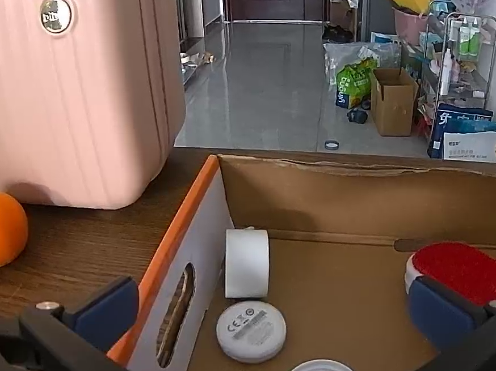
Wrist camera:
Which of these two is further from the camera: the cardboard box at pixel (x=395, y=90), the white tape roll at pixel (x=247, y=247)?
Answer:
the cardboard box
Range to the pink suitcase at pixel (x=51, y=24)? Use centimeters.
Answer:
~24.8 centimeters
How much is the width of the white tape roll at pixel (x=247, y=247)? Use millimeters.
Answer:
~25 millimeters
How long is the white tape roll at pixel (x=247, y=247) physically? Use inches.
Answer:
~1.7 inches
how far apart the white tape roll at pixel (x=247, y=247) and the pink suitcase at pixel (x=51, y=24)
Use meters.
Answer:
~0.200 meters
